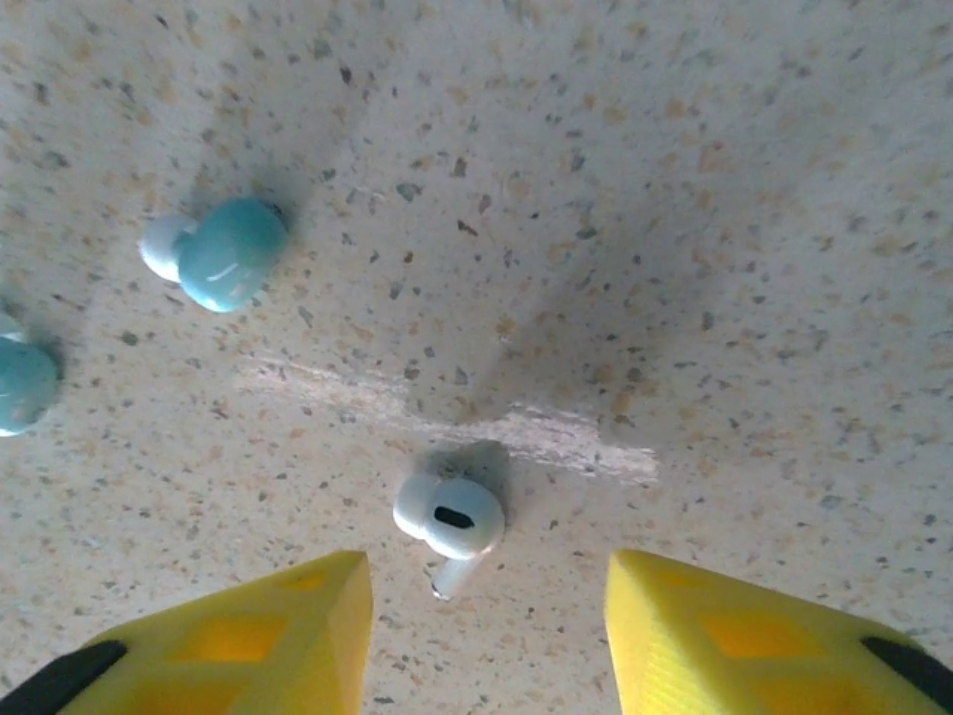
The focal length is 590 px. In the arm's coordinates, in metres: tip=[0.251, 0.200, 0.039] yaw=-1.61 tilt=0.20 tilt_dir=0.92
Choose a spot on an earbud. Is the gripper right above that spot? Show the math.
Earbud: at (451, 514)
Going straight down, the gripper lands at: (509, 482)
Error right in the image ≈ -0.011 m
Error up in the image ≈ -0.005 m
Image right, in the arm's axes = (cos(yaw), sin(yaw)) = (cos(-1.61), sin(-1.61)) = (-0.039, -0.999)
Image up, in the arm's axes = (-sin(yaw), cos(yaw)) = (0.999, -0.039)
Move = error right × image right + error up × image up = -0.011 × (-0.039, -0.999) + (-0.005) × (0.999, -0.039) = (-0.005, 0.011) m
Target = tip + move = (0.251, 0.200) + (-0.005, 0.011) = (0.246, 0.211) m
Distance to move = √((-0.005)² + 0.011²) = 0.012 m
Lined up (within 0.02 m)? 0.012 < 0.02, so yes
